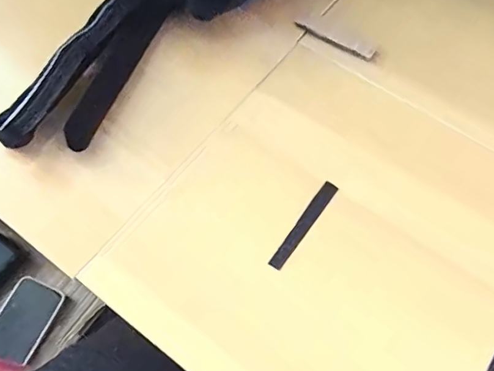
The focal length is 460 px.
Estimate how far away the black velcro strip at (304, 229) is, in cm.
35.9
